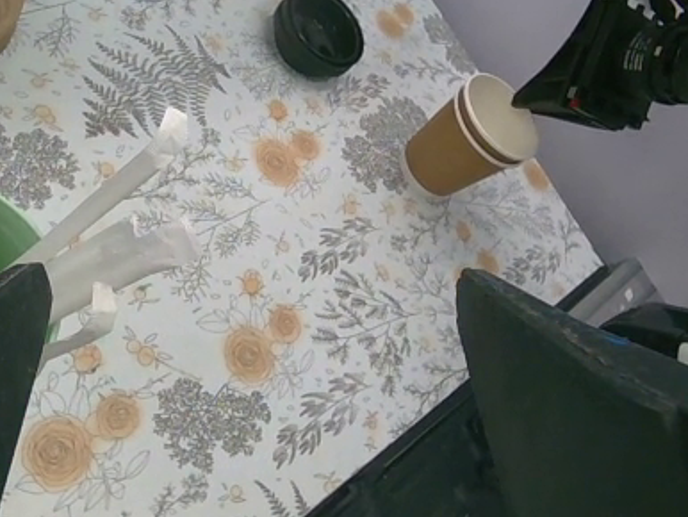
From the camera's point of view, is point <339, 362> more than 200 millimeters away? Answer yes or no. yes
Distance of point <360, 501> from the lens? 505 millimeters
Is point <419, 81> nearer to the point the photo was taken from than point <186, 373>? Answer yes or no. no
Let me know the depth of point <73, 120>. 474 millimeters
